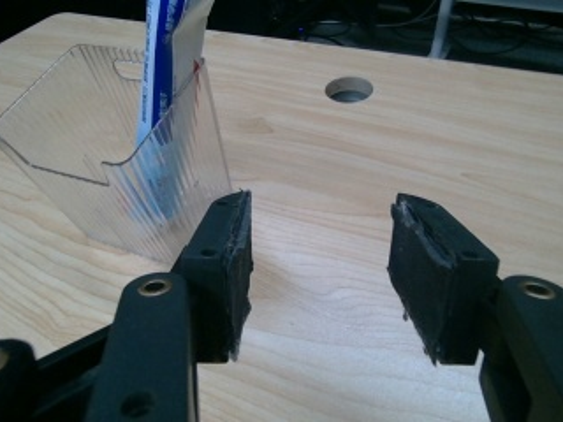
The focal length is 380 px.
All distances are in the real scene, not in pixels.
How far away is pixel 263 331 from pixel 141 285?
0.178 m

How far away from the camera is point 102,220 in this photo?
0.861 feet

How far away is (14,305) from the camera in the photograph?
0.273m

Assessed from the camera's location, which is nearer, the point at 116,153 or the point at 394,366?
the point at 394,366

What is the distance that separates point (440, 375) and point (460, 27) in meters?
1.907

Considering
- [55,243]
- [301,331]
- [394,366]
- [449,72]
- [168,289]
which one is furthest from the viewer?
[449,72]

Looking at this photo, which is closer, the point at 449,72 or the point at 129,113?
the point at 129,113

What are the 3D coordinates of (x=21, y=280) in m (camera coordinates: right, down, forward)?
(-0.192, 0.052, 0.286)

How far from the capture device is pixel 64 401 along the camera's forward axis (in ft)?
0.195

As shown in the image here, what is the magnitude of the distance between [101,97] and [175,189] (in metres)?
0.113

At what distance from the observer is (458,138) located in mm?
328

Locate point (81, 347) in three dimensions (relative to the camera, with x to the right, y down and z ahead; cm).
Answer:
(-3.4, 2.3, 6.6)

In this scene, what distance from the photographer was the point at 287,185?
315 mm

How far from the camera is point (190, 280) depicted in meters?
0.074

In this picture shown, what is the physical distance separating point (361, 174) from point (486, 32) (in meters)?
1.754

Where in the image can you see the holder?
[97,167]

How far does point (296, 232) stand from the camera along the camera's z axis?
0.283 meters

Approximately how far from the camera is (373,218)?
282mm
